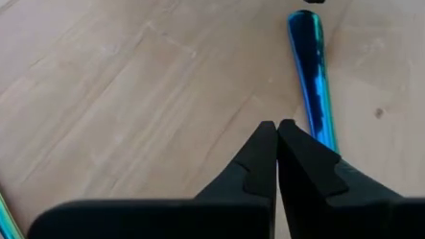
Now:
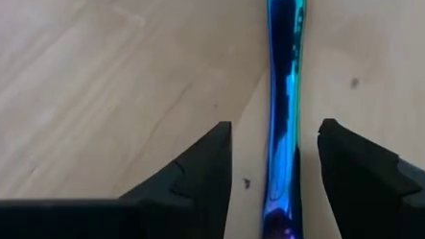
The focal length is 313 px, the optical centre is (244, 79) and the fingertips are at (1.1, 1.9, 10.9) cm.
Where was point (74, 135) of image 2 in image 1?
[144, 154]
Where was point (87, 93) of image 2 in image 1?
[152, 117]
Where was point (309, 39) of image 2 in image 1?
[337, 71]
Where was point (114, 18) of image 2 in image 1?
[168, 50]
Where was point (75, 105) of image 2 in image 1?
[143, 127]
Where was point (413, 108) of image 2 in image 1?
out of view
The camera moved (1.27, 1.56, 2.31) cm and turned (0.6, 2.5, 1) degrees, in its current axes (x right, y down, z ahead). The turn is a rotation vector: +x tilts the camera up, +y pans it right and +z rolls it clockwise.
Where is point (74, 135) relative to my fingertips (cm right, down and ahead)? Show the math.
Same point in image 1: (144, 154)
Lens distortion: small
With the camera's turn undone = (144, 154) rotated by (-0.6, -2.5, -1) degrees = (130, 161)
Disparity in x = 130 - 74 = 56 px
Pixels from centre = 130 - 244 = -114 px
Depth = (focal length * move right - pixels from centre * move ahead) / disparity = (313 * 1.27 - (-114) * 2.31) / 56 = (397.51 - (-263.34)) / 56 = 660.85 / 56 = 11.8 cm
Right of the camera = (x - centre x) * depth / focal length = (74 - 244) * 11.8 / 313 = -6.4 cm
Down from the camera = (y - centre y) * depth / focal length = (135 - 79) * 11.8 / 313 = 2.1 cm
From the fingertips = (right, down, depth) - fingertips = (-6.4, 2.1, 11.8) - (1.1, 1.9, 10.9) = (-7.5, 0.2, 0.9) cm
Between the fingers? no
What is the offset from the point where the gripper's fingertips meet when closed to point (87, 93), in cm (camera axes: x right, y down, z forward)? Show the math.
Same point in image 1: (152, 117)
Lens distortion: small
With the camera's turn undone = (152, 117) rotated by (-0.6, -2.5, -1) degrees = (138, 123)
Disparity in x = 138 - 87 = 51 px
Pixels from centre = 138 - 244 = -106 px
Depth = (focal length * move right - pixels from centre * move ahead) / disparity = (313 * 1.27 - (-106) * 2.31) / 51 = (397.51 - (-244.86)) / 51 = 642.37 / 51 = 12.6 cm
Right of the camera = (x - centre x) * depth / focal length = (87 - 244) * 12.6 / 313 = -6.3 cm
Down from the camera = (y - centre y) * depth / focal length = (93 - 79) * 12.6 / 313 = 0.6 cm
From the fingertips = (right, down, depth) - fingertips = (-6.3, 0.6, 12.6) - (1.1, 1.9, 10.9) = (-7.4, -1.3, 1.7) cm
Between the fingers? no
